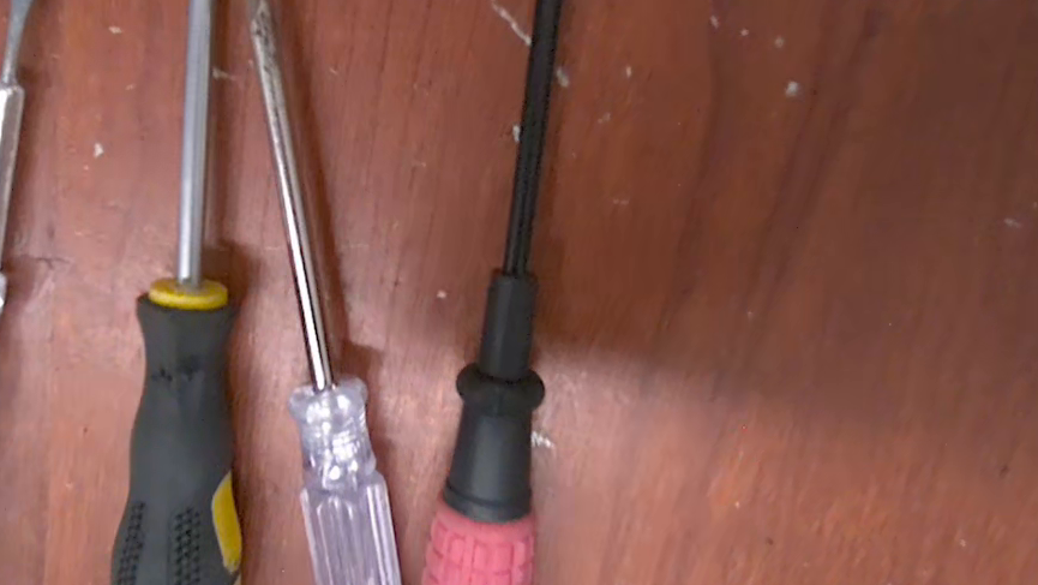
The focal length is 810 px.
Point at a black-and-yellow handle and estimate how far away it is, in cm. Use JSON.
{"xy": [171, 555], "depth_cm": 15.3}
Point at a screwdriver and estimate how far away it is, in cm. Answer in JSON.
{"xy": [483, 525], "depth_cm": 15.0}
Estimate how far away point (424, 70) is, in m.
0.144
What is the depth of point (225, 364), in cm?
15.6
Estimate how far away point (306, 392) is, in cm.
15.6
